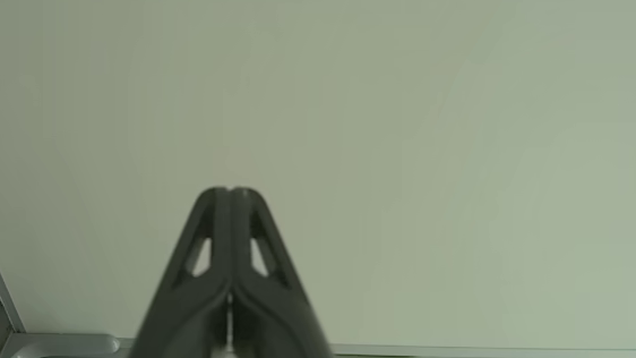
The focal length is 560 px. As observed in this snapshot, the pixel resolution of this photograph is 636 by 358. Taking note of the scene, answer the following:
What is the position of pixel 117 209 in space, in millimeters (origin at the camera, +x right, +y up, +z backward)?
(-263, -40, -701)

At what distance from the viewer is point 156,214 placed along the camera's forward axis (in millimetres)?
713

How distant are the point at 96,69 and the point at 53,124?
9.7 cm

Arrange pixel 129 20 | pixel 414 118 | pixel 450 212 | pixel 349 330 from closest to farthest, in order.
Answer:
1. pixel 129 20
2. pixel 414 118
3. pixel 450 212
4. pixel 349 330

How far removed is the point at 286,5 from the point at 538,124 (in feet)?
1.000

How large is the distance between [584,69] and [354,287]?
0.396 meters

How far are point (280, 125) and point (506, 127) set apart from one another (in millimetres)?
248

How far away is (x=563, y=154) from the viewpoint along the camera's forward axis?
0.675 metres

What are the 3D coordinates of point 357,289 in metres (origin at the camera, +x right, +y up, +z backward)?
(0.056, -0.158, -0.816)

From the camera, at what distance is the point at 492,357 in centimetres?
91.2

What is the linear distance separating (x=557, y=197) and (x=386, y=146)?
217mm

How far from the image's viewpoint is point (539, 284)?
814mm

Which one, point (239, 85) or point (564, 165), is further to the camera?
point (564, 165)

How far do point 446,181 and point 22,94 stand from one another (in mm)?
514

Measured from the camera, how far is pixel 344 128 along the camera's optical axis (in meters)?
0.648

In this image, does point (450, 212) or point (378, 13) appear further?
point (450, 212)

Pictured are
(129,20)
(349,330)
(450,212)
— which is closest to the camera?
(129,20)

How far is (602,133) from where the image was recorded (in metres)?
0.660

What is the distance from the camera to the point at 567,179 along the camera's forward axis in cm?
69.8

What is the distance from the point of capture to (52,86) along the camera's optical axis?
58.9 centimetres

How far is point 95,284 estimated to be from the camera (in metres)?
0.787

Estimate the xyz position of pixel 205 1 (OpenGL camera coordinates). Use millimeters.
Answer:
(-112, 181, -548)

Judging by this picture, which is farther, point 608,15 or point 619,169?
point 619,169
